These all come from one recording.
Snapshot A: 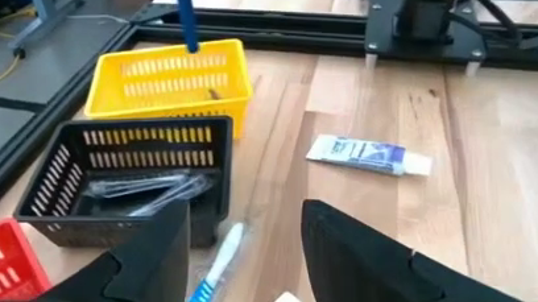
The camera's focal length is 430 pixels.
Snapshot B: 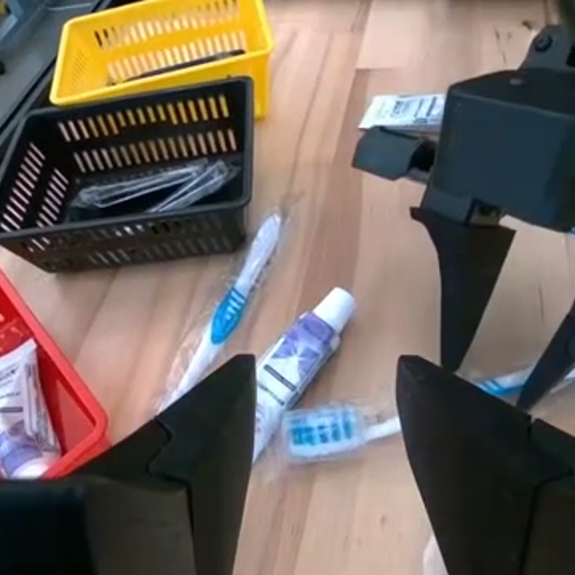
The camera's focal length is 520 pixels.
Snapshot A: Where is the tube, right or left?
right
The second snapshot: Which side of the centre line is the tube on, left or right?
left
